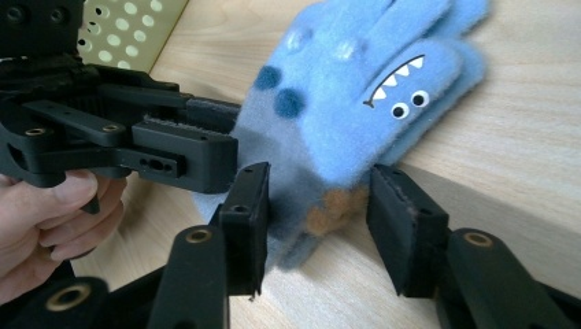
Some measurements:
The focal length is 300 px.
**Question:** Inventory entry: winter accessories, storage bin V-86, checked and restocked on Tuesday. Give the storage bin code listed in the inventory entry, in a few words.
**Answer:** V-86

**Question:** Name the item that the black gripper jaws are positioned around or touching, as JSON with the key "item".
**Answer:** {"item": "fuzzy blue glove with a monster face"}

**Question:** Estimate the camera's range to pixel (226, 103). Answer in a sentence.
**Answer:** It's 15.1 centimetres away.

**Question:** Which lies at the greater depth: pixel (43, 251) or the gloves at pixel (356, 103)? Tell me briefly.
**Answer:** pixel (43, 251)

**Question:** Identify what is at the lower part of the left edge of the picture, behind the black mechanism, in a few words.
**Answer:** a person's hand

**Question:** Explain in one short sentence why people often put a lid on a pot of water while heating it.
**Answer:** A lid traps heat, so the water boils faster.

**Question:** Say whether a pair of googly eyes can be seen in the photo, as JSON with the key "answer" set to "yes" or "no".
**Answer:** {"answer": "yes"}

